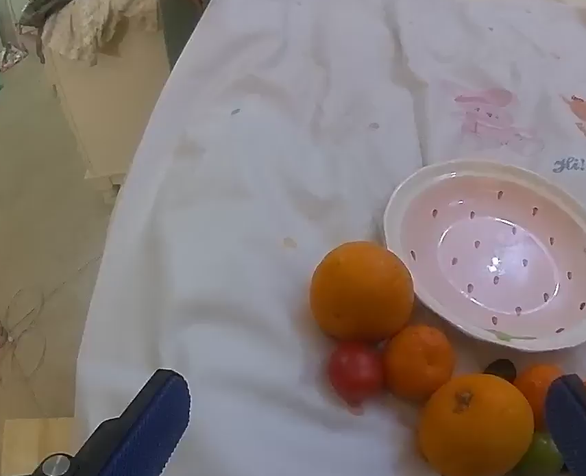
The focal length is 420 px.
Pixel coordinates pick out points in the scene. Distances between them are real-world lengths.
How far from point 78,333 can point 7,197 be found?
2.301 feet

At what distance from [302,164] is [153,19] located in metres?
0.536

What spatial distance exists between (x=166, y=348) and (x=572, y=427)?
231 millimetres

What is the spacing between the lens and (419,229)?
32.4 cm

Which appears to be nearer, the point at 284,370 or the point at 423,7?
the point at 284,370

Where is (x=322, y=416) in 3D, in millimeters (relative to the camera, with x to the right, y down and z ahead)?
(14, 99, 219)

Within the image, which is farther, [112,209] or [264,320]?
[112,209]

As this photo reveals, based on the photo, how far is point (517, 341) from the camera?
0.752ft

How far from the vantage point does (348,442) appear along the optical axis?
209 mm

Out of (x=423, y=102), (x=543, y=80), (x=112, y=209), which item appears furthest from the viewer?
(x=112, y=209)

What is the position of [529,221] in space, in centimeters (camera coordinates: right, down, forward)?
(20.9, -1.7, 33.5)

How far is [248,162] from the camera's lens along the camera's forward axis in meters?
0.359

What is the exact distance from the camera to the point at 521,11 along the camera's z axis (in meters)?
0.715

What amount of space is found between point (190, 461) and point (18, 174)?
1476mm

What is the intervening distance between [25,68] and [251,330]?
2540 mm

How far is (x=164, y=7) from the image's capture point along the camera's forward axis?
49.7cm

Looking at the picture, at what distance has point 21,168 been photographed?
129.5cm

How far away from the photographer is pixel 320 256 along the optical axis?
295 millimetres

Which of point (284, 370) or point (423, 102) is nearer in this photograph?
point (284, 370)

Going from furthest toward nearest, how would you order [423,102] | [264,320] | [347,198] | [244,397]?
[423,102] > [347,198] > [264,320] > [244,397]

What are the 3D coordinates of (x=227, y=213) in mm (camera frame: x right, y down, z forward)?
(-50, -19, 318)

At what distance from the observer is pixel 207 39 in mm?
455

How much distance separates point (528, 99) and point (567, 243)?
24.7 cm
